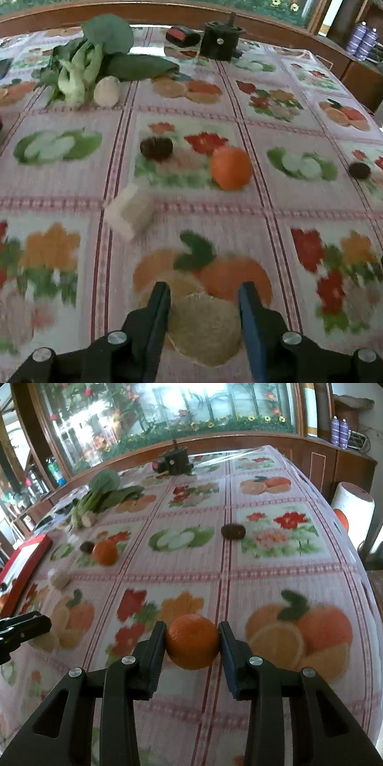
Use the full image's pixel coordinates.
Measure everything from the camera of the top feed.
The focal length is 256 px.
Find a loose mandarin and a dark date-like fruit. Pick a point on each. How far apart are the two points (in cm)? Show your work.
Loose mandarin: pixel (231, 167), depth ~ 18.6 cm
Dark date-like fruit: pixel (156, 147), depth ~ 19.6 cm
Difference in the image plane ~ 6.2 cm
Depth difference = 19.6 - 18.6 = 1.0 cm
Total distance = sqrt(difference in the image plane**2 + depth difference**2) = sqrt(6.2**2 + 1.0**2) = 6.3 cm
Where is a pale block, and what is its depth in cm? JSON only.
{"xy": [130, 211], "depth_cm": 15.0}
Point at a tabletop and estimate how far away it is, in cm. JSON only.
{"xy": [74, 185], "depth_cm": 17.4}
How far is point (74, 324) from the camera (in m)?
0.125
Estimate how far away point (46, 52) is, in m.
0.298
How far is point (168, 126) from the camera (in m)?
0.232
